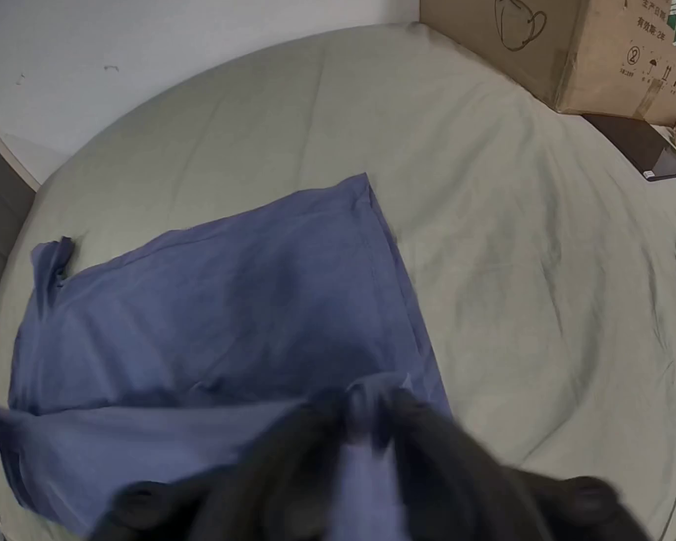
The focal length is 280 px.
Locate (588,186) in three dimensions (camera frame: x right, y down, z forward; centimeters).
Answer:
(27.9, -9.8, 22.1)

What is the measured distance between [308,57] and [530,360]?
0.643 m

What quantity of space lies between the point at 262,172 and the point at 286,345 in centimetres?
19.8

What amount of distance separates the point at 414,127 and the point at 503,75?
280 mm

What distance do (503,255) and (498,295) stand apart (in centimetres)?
3.8

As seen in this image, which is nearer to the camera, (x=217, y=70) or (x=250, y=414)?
(x=250, y=414)

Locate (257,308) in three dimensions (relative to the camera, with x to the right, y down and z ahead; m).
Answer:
(-0.064, 0.029, 0.214)

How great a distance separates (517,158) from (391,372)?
26.4cm

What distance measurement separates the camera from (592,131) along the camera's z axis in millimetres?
269

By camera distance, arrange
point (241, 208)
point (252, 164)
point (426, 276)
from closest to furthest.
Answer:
point (426, 276) < point (241, 208) < point (252, 164)

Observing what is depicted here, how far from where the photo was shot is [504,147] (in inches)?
10.33

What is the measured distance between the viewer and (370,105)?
0.335 m

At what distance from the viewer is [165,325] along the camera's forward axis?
0.733 ft

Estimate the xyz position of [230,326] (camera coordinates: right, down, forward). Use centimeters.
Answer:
(-8.6, 4.4, 21.1)

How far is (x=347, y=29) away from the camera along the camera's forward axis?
0.595 meters

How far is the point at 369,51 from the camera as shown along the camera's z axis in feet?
1.506

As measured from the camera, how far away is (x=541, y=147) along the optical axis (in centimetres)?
25.7

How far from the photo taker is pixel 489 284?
19.2cm

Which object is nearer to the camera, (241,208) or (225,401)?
(225,401)

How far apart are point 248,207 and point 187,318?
0.123m

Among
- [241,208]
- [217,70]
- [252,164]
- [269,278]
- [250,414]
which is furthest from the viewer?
[217,70]

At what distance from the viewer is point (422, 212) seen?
0.234 metres

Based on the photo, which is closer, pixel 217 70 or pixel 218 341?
pixel 218 341
